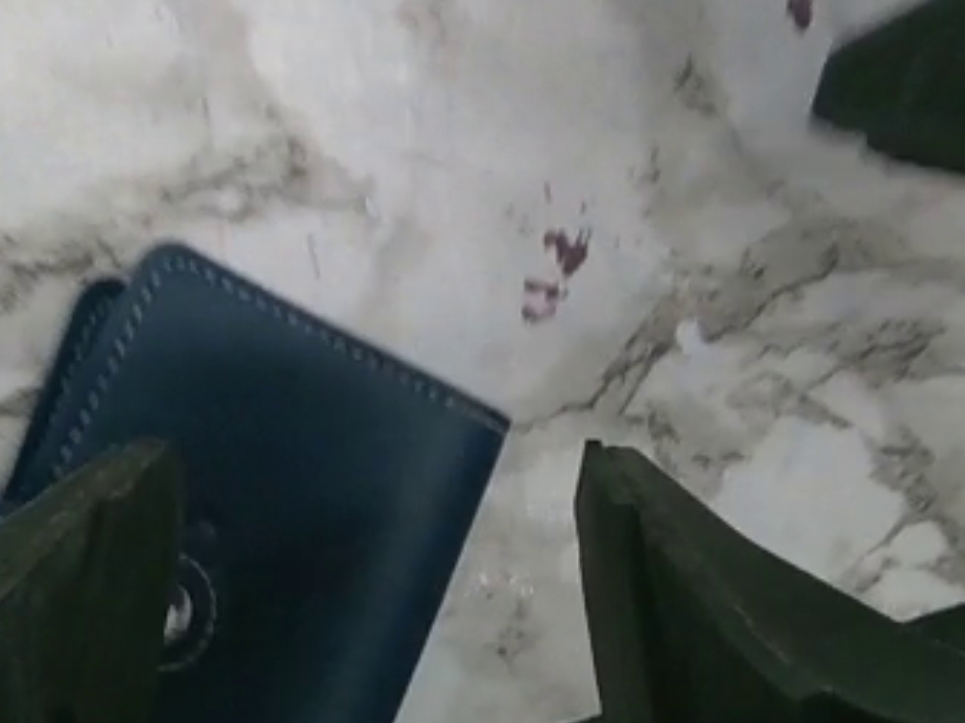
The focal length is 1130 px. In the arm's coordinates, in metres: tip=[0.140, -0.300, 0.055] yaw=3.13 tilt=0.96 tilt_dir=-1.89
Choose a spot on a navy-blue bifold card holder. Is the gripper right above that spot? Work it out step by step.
Navy-blue bifold card holder: at (338, 468)
Going straight down, the gripper lands at: (297, 453)
Gap right in the picture ≈ 0.007 m
Gap up in the picture ≈ -0.003 m
Picture right, in the arm's axes = (cos(yaw), sin(yaw)) = (cos(3.13), sin(3.13)) = (-1.000, 0.012)
Picture up, in the arm's axes = (-sin(yaw), cos(yaw)) = (-0.012, -1.000)
Move = gap right * picture right + gap up * picture up = 0.007 * (-1.000, 0.012) + (-0.003) * (-0.012, -1.000) = (-0.007, 0.003) m
Goal = tip + move = (0.140, -0.300) + (-0.007, 0.003) = (0.133, -0.297) m
Length of the move = sqrt((-0.007)^2 + 0.003^2) = 0.008 m
Lined up (within 0.02 m)? 0.008 < 0.02, so yes
